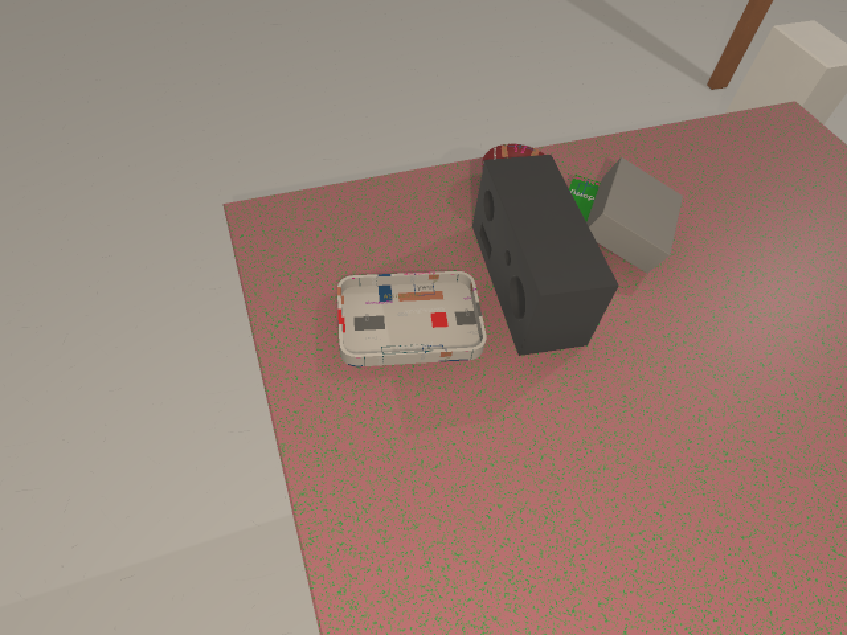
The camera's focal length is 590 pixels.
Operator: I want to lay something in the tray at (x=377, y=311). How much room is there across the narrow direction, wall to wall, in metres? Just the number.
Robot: 0.089
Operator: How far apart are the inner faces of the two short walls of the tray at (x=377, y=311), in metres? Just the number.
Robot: 0.129
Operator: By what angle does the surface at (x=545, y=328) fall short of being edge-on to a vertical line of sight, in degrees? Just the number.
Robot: 0
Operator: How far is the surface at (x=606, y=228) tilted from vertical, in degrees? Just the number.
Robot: 0
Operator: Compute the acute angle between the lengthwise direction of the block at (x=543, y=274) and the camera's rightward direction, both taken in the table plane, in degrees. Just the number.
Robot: 78
